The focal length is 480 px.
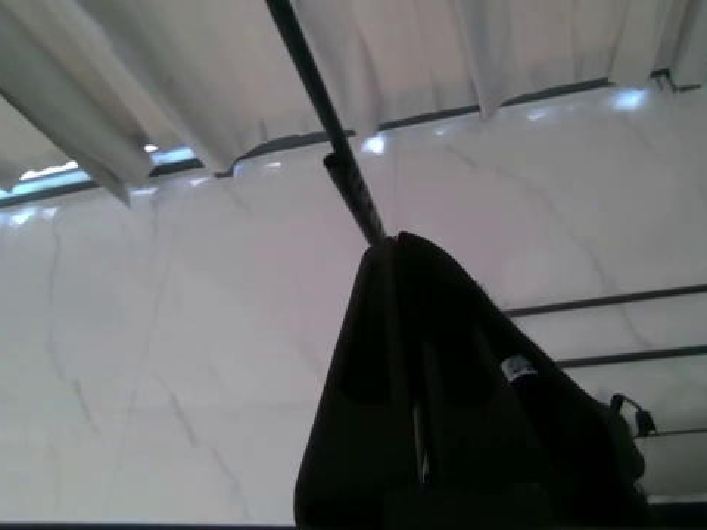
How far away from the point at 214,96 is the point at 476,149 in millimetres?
864

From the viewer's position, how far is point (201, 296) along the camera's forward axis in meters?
1.517

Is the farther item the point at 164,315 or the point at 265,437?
the point at 164,315

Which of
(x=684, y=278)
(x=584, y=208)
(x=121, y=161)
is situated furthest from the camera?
(x=121, y=161)

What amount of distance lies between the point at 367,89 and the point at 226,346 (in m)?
0.900

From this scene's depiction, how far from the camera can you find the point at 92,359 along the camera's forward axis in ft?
4.991

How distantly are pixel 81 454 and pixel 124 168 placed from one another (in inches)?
37.27

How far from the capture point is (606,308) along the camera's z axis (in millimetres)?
1128

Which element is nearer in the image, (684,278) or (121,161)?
(684,278)

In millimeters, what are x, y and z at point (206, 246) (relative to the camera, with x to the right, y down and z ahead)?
(-494, -62, 1619)

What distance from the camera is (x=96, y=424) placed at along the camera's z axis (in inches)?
54.93

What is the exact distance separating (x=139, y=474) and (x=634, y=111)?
1730mm

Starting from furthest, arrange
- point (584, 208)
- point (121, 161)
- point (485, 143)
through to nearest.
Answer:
point (121, 161) > point (485, 143) > point (584, 208)

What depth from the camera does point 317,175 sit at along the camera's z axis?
1.604 m

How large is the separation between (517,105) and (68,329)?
1.659 m

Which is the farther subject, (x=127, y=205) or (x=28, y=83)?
(x=127, y=205)

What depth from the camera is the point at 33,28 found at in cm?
131.4

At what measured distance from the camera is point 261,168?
1726mm

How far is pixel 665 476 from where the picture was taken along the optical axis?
0.712m

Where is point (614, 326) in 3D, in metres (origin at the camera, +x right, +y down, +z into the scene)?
(0.614, 0.144, 1.104)

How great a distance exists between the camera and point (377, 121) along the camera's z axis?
5.192 ft

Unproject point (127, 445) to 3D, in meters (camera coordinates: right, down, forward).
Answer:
(-0.633, 0.507, 1.330)

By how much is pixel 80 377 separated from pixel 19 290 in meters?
0.551
